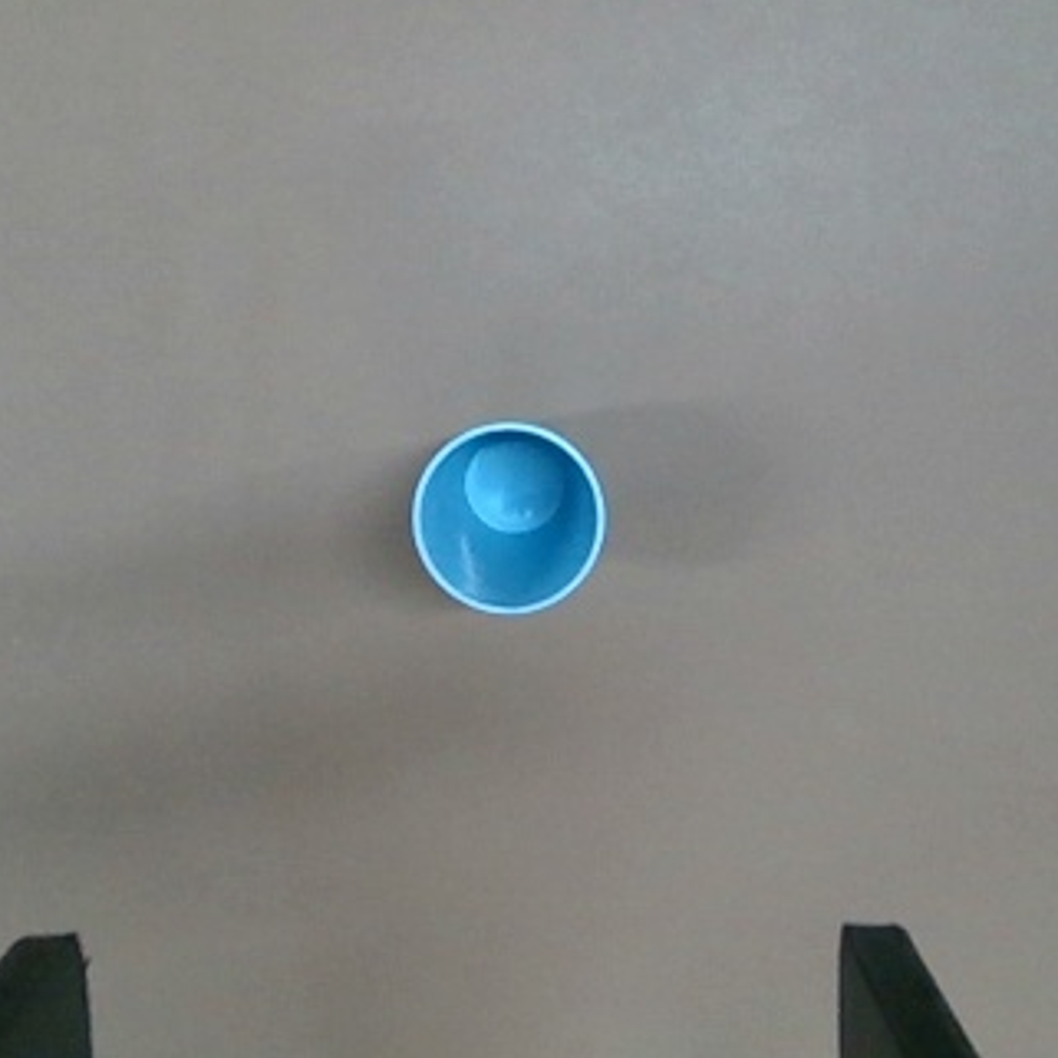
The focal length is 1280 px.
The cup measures 85 mm across.
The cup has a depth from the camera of 610 mm.
